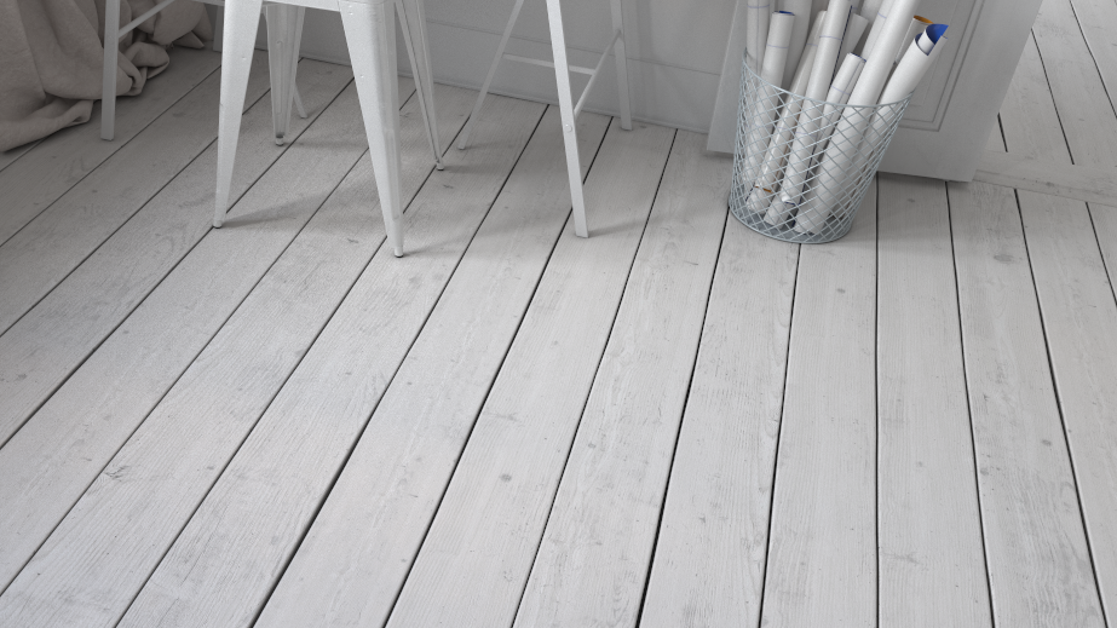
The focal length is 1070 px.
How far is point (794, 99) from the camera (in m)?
2.341
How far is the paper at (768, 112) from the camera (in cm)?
235.7
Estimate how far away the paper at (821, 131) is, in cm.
238.4
